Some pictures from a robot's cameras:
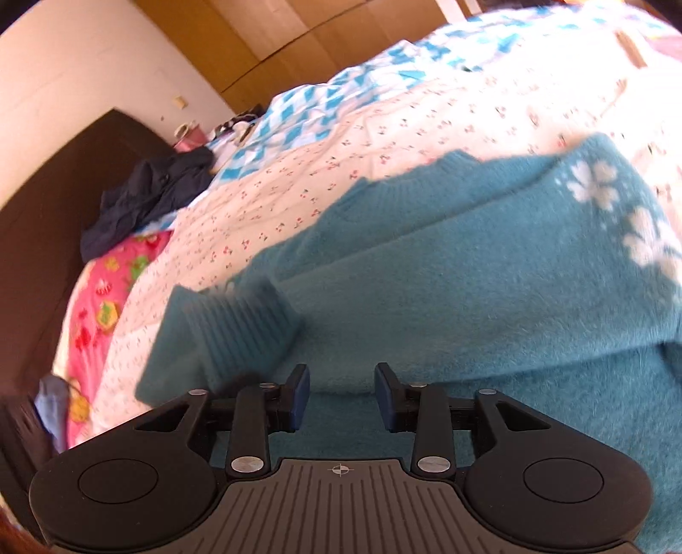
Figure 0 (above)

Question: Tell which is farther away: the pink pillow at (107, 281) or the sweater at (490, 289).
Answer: The pink pillow

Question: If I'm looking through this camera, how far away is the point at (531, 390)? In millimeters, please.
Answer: ~143 mm

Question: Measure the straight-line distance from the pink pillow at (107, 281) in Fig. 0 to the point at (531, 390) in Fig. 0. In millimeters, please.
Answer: ~814 mm

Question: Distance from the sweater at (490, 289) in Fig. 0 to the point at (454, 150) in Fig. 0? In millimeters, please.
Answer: ~169 mm

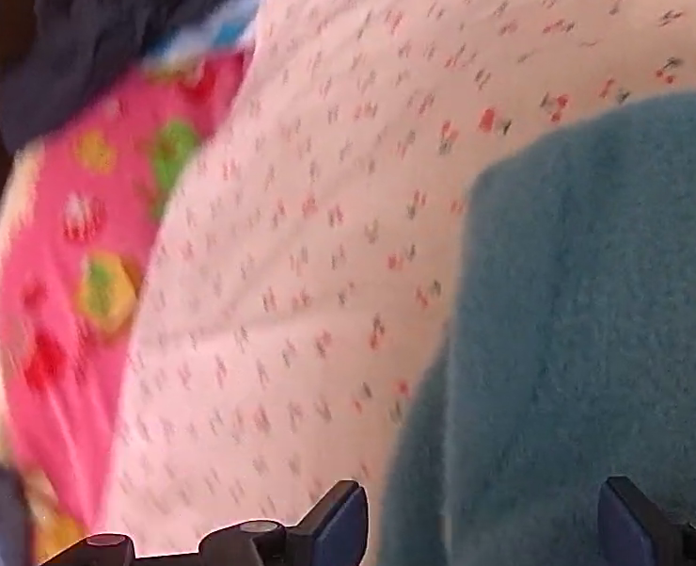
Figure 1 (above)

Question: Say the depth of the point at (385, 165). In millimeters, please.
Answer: ~413 mm

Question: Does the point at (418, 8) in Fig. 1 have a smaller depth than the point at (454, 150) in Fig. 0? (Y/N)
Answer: N

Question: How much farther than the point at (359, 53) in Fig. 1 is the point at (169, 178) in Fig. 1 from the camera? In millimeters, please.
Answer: ~119 mm

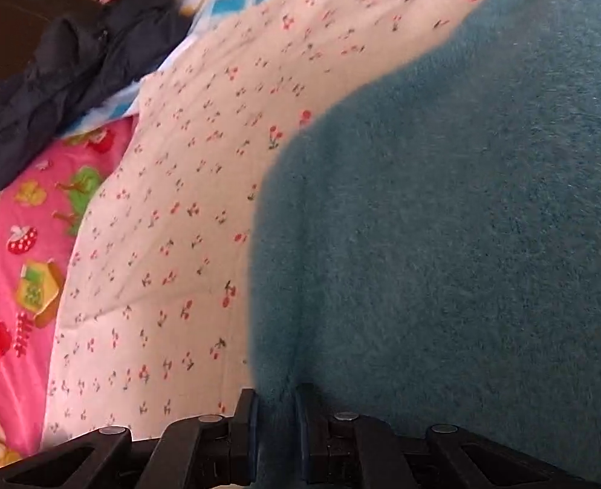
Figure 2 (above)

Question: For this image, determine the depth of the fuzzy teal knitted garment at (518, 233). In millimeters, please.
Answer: ~93 mm

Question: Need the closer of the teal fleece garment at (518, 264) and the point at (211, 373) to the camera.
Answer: The teal fleece garment at (518, 264)

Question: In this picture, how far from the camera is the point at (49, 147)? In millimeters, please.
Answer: ~622 mm

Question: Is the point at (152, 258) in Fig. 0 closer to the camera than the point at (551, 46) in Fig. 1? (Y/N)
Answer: N

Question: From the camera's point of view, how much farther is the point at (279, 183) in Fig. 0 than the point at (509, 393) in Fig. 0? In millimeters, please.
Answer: ~386 mm

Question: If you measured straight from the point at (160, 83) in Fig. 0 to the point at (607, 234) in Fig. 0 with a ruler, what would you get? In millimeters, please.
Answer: ~2227 mm

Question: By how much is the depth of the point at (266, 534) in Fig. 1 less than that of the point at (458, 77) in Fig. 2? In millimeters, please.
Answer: 32 mm

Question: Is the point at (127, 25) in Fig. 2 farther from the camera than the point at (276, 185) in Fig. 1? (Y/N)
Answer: Y

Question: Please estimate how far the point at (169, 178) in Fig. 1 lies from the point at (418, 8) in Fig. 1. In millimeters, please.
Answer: ~279 mm

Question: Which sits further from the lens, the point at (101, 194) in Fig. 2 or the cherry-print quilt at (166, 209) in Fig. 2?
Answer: The point at (101, 194) in Fig. 2

